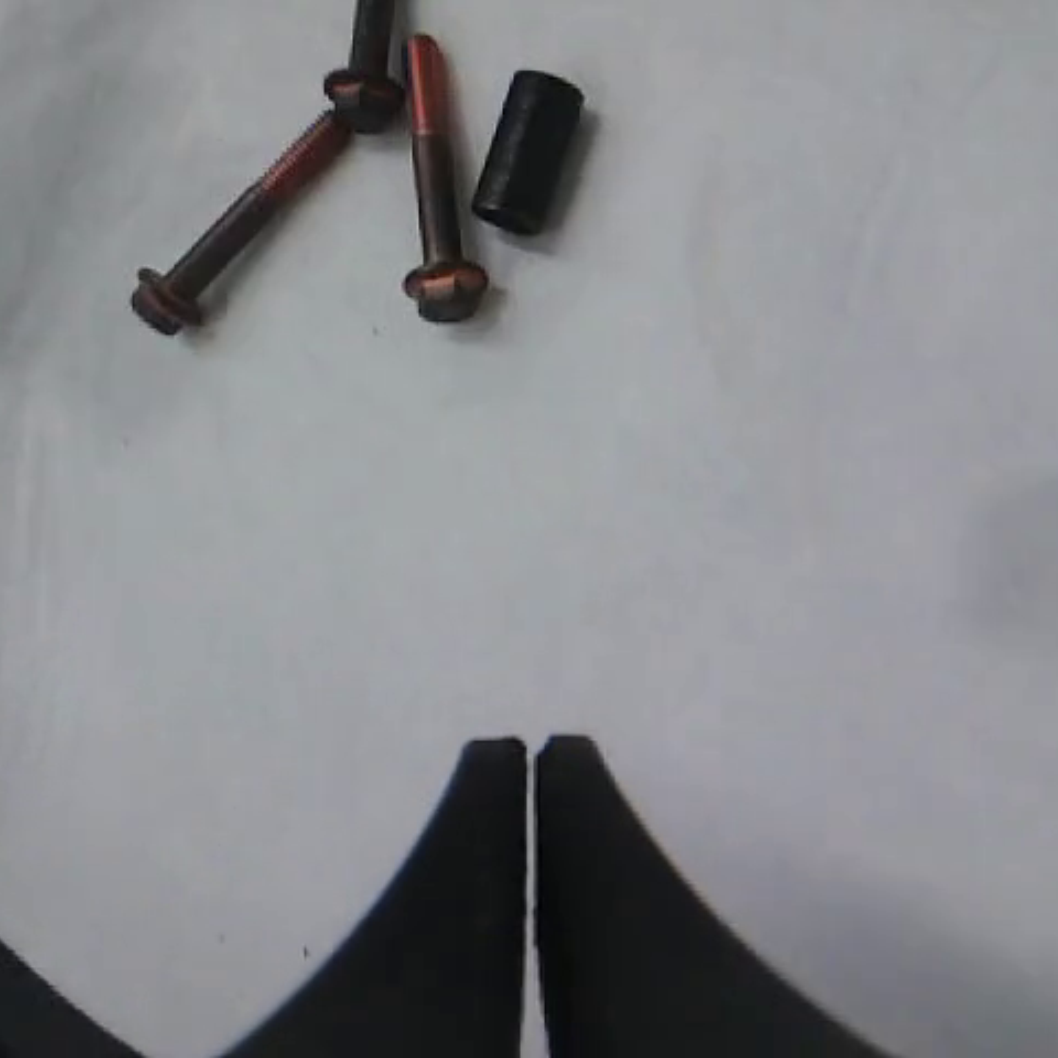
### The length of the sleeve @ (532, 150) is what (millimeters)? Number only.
32

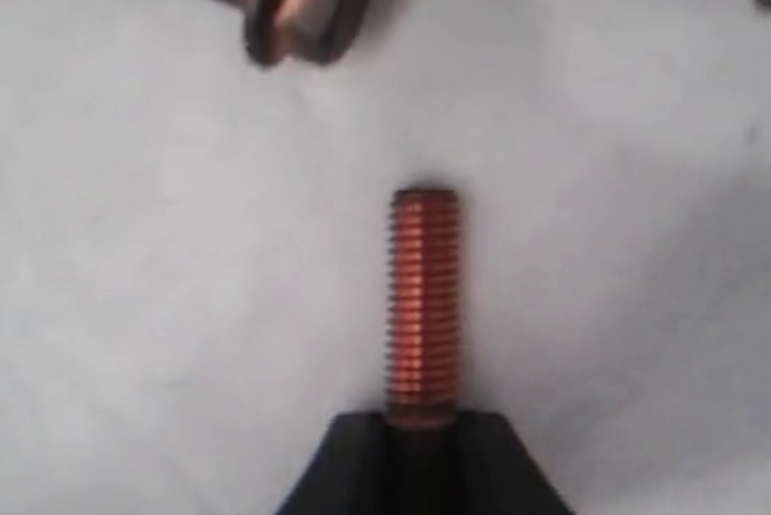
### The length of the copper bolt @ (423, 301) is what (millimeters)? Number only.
28

